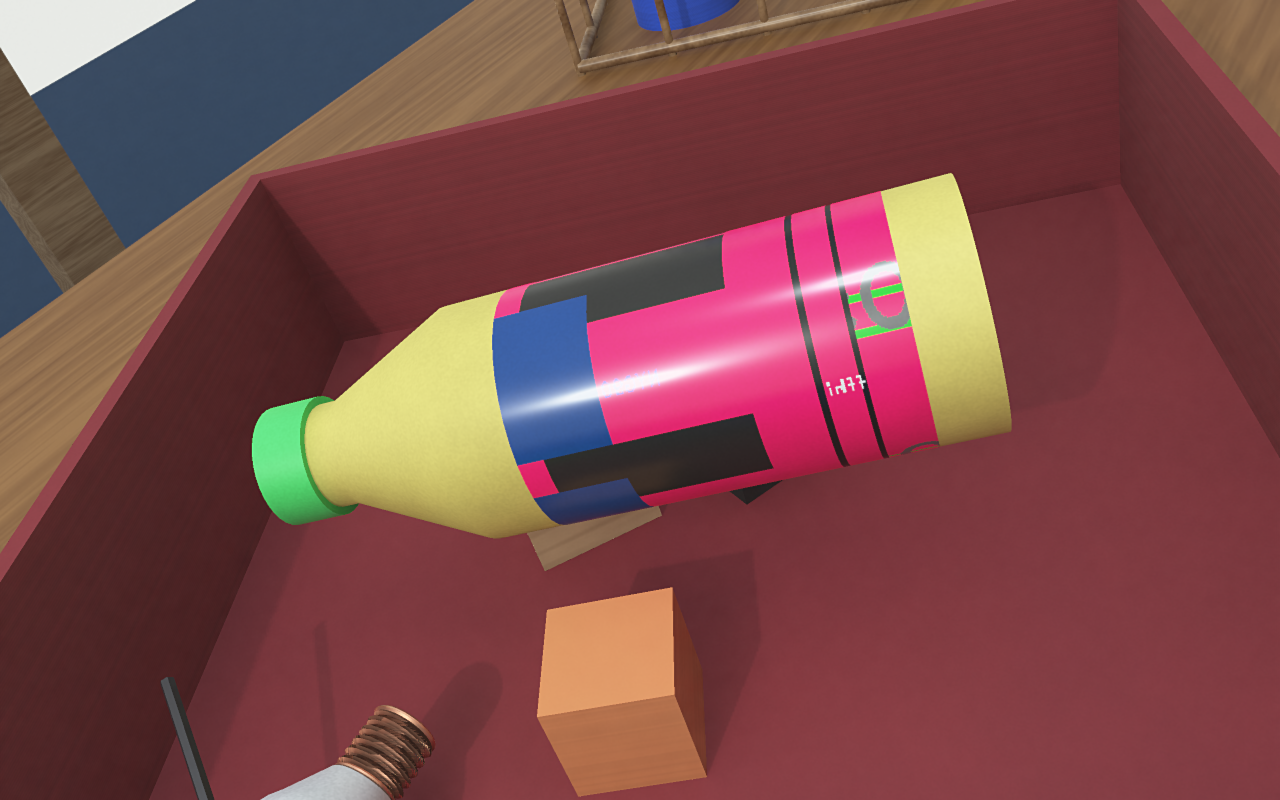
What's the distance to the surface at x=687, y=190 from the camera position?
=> about 40.2 cm
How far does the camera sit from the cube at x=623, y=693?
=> about 24.2 cm
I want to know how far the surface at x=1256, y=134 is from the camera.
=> about 26.4 cm
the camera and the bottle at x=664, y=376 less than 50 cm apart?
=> yes
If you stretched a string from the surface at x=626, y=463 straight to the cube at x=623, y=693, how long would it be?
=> about 4.8 cm
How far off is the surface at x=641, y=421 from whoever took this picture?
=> about 23.9 cm
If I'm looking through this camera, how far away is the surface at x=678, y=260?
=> about 24.7 cm
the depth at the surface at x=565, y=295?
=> about 25.1 cm
